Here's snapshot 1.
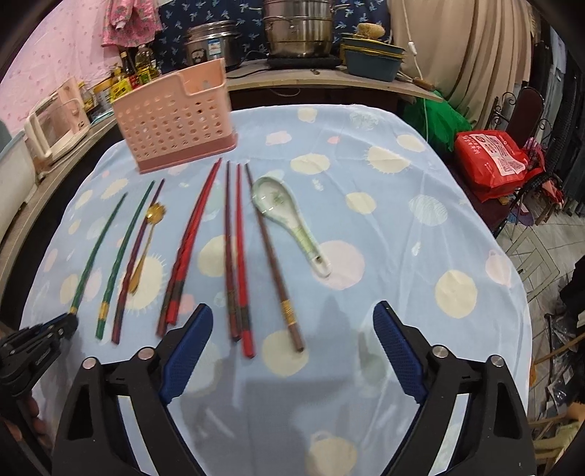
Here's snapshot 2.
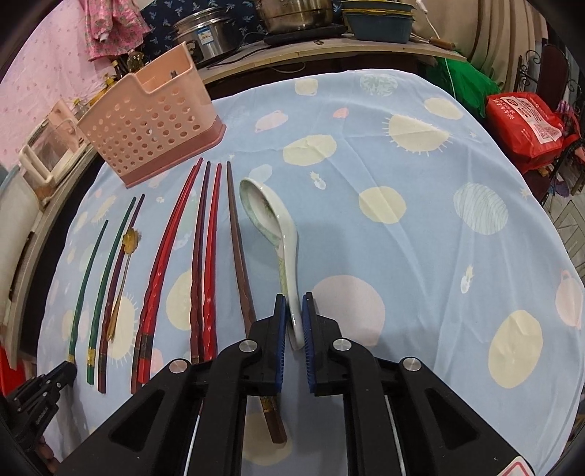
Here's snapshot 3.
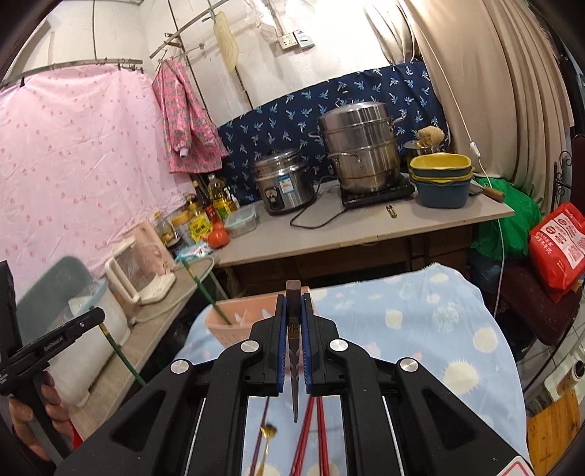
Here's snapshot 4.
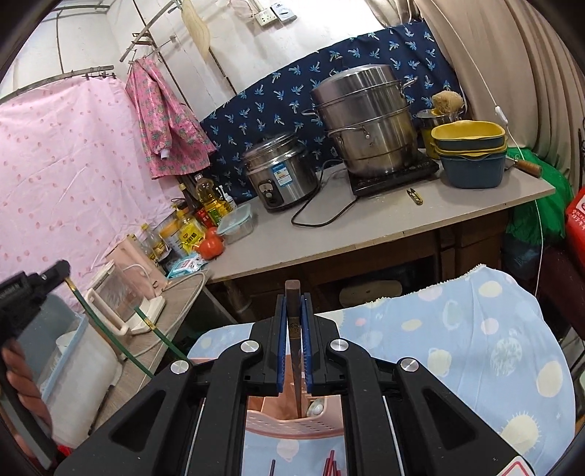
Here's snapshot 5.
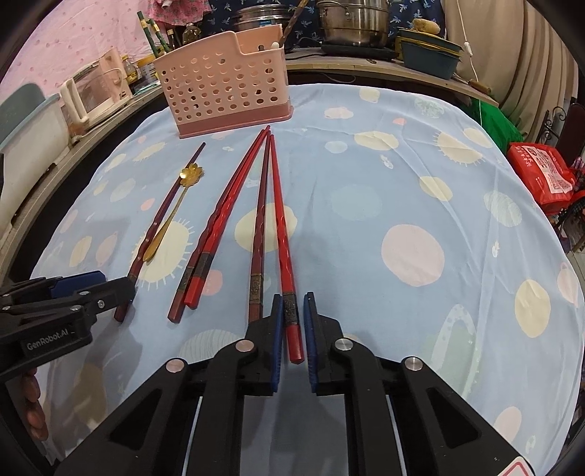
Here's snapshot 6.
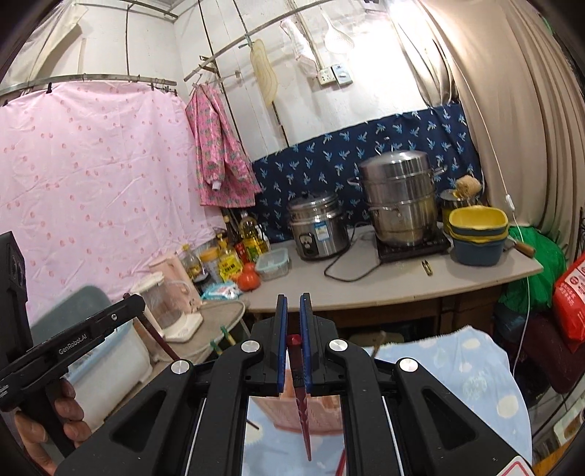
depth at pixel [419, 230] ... 70.9 centimetres
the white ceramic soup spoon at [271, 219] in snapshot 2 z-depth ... 15.1 centimetres
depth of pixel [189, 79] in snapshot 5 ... 22.4 centimetres
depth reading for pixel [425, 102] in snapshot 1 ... 63.0 centimetres
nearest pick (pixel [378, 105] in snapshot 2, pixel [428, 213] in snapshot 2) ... Pixel [428, 213] in snapshot 2
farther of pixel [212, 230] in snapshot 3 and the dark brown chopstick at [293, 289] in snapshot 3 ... Pixel [212, 230] in snapshot 3
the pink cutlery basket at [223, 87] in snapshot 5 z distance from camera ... 23.7 centimetres
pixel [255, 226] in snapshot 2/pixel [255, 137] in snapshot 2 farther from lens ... Pixel [255, 137] in snapshot 2
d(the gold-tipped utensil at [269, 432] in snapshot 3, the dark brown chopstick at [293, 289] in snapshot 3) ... 31.7 centimetres
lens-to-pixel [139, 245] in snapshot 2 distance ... 19.3 centimetres
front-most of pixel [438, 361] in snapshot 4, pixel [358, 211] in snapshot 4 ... Pixel [438, 361] in snapshot 4
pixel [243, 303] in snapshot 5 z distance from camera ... 13.2 centimetres
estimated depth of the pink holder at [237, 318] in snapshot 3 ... 40.4 centimetres
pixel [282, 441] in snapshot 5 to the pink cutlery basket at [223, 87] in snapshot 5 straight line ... 35.5 centimetres
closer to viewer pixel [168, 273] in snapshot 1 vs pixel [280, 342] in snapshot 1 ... Pixel [280, 342] in snapshot 1
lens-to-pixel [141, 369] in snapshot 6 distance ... 46.4 centimetres
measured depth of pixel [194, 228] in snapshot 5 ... 17.4 centimetres
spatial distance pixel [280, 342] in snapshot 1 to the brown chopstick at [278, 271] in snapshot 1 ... 6.0 centimetres
